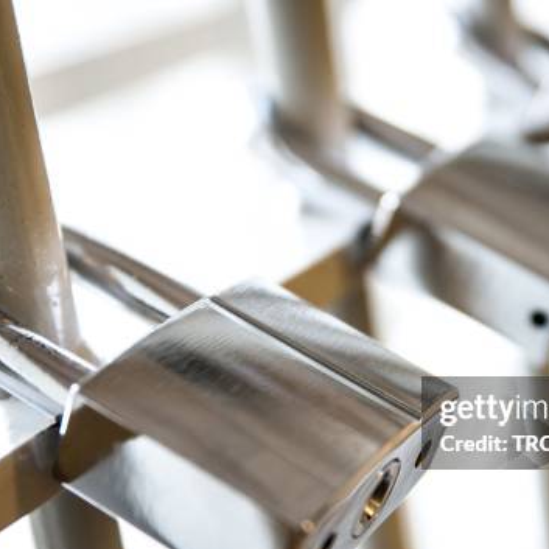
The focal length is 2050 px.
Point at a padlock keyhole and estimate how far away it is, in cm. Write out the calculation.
Location: (377, 498)
Endpoints: (356, 537), (397, 461)
Apparent span = √((397 - 356)² + (537 - 461)²) = 86 px
Real span ≈ 1.6 cm
Distance = focal length · real span / apparent span = 2050 · 1.6 / 86 = 38.1 cm
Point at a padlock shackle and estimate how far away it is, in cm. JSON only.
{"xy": [16, 341], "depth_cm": 37.6}
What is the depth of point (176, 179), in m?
0.54
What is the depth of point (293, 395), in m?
0.37
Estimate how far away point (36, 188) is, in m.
0.38
